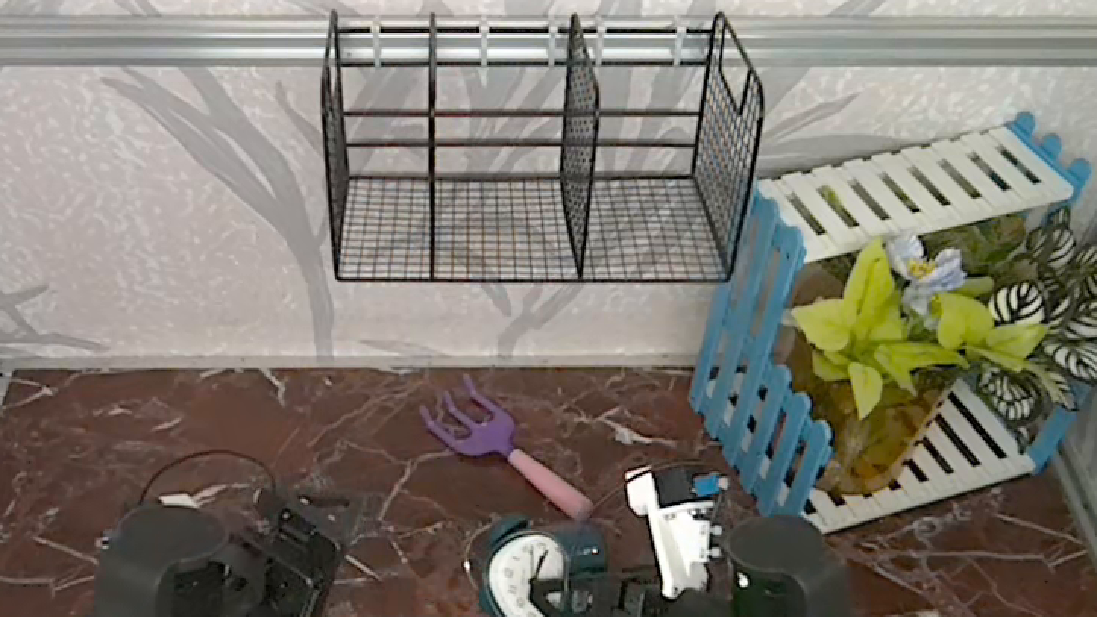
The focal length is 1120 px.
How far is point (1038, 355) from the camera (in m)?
0.89
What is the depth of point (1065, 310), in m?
0.88
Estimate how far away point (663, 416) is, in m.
1.19
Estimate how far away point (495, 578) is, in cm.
83.8
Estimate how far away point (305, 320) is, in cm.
123.0
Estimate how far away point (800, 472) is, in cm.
100.9
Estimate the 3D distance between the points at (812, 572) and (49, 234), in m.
0.85
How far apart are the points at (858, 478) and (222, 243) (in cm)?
68.4
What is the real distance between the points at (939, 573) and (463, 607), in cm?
45.5
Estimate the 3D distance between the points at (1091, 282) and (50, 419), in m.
1.00
